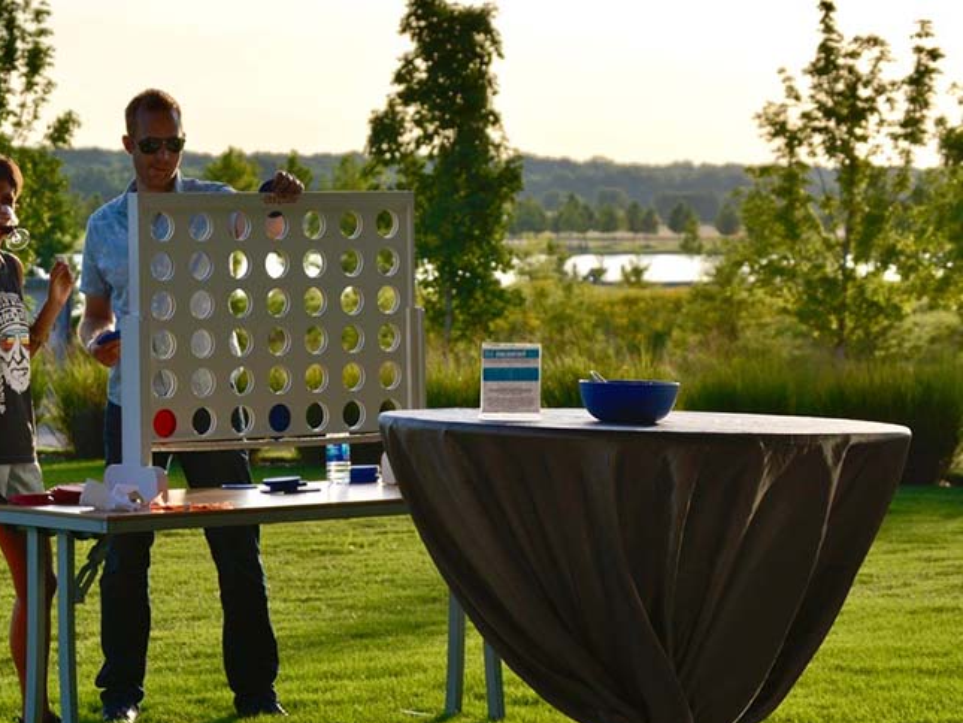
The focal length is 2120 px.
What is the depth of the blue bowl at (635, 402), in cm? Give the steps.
Edges: (581, 402), (675, 403)
Actual span ≈ 21.9 cm
Span in pixels = sqrt((675 - 581)^2 + (403 - 402)^2) = 94 px
Depth = focal length * actual span / span in pixels = 2120 * 21.9 / 94 = 493.9 cm
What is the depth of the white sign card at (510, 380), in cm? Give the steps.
Edges: (510, 342), (510, 418)
Actual span ≈ 18.9 cm
Span in pixels = 418 - 342 = 76 px
Depth = focal length * actual span / span in pixels = 2120 * 18.9 / 76 = 527.2 cm
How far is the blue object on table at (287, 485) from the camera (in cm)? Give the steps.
Edges: (262, 485), (306, 485)
Actual span ≈ 12.6 cm
Span in pixels = 306 - 262 = 44 px
Depth = focal length * actual span / span in pixels = 2120 * 12.6 / 44 = 607.1 cm
